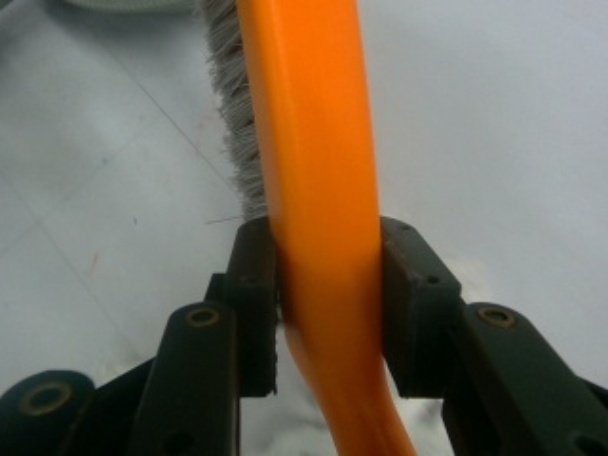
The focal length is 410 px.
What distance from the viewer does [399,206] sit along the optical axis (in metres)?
0.21

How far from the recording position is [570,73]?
0.21 meters

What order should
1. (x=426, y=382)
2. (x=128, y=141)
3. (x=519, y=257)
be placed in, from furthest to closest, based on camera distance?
(x=128, y=141)
(x=519, y=257)
(x=426, y=382)

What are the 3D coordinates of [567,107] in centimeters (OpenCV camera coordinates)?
(13.0, -6.0, 20.9)

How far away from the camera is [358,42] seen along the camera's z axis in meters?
0.08

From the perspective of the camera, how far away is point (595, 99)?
0.686 feet

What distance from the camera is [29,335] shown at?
8.30 inches

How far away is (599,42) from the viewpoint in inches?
8.41

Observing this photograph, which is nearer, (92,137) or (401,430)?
(401,430)

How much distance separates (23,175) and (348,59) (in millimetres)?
220

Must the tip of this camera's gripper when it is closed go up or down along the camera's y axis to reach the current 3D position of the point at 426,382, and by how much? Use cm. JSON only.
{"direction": "down", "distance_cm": 2.3}

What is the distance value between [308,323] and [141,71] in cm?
20.1

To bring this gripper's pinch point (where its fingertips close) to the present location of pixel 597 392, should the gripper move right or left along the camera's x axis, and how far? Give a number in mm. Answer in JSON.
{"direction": "right", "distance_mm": 42}

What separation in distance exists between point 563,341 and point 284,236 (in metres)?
0.17

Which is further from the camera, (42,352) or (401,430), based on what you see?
(42,352)

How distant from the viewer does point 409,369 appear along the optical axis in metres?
0.08

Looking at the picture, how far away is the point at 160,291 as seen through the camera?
0.688 ft

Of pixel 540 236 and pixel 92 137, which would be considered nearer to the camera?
pixel 540 236

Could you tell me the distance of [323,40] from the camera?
0.261 feet

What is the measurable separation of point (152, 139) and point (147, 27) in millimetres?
68

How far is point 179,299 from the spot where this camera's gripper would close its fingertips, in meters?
0.12

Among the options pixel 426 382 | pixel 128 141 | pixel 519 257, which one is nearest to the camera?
pixel 426 382

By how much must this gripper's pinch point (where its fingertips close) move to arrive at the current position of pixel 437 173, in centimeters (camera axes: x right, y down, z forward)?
(6.2, -3.3, 9.5)

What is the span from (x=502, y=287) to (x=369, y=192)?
0.459 feet

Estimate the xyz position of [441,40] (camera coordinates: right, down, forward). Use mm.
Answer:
(72, -99, 220)

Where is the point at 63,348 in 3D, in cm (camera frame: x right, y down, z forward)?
(-12.5, 6.3, 20.8)

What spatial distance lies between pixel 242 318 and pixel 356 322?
2.6 centimetres
